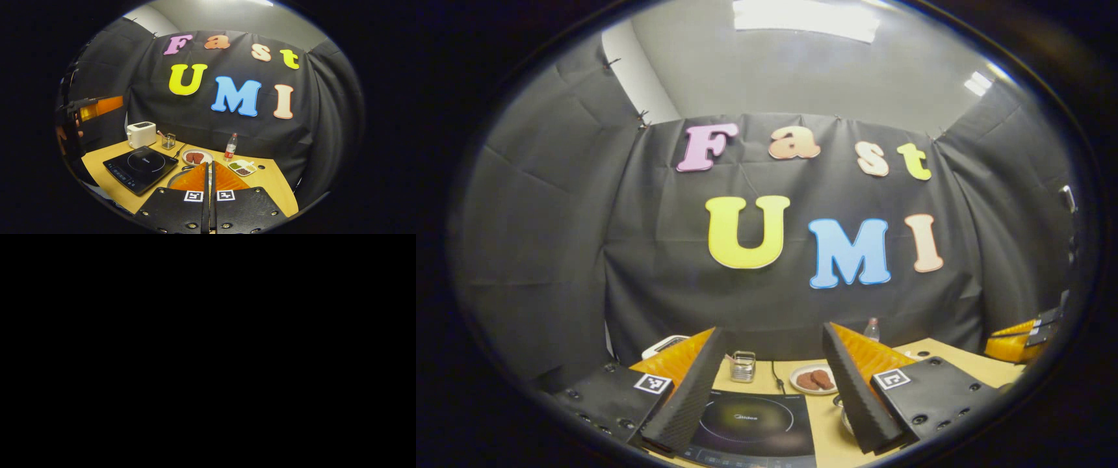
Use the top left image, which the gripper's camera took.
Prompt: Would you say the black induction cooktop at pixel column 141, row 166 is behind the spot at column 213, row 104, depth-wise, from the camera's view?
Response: Nope.

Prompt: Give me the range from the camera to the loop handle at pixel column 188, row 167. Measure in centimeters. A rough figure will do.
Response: 49 centimeters.

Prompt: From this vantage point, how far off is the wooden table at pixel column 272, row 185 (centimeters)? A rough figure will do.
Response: 37 centimeters.

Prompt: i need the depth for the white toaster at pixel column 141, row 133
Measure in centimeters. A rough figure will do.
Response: 56 centimeters.

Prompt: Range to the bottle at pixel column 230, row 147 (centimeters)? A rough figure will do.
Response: 63 centimeters.

